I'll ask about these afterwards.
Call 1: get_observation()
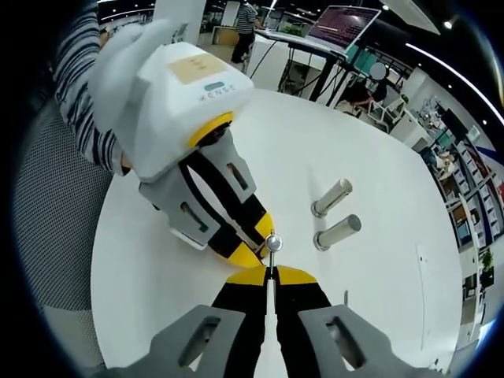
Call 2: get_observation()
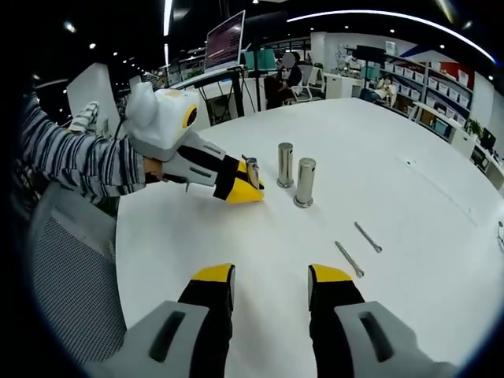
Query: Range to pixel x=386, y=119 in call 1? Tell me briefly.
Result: Its depth is about 240.2 centimetres.
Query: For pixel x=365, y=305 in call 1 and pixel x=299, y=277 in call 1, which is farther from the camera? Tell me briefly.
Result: Pixel x=365, y=305 in call 1.
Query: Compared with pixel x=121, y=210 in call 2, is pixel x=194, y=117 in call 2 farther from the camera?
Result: no
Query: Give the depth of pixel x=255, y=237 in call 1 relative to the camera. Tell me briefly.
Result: About 14.7 centimetres from the camera.
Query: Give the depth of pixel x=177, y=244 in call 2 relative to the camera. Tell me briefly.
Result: It's 18.6 centimetres away.
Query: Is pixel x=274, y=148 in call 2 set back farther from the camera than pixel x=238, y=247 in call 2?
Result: yes
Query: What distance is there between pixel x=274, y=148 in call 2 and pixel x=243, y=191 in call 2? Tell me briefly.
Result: My estimate is 17.2 centimetres.
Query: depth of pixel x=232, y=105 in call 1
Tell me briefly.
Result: About 6.4 centimetres from the camera.
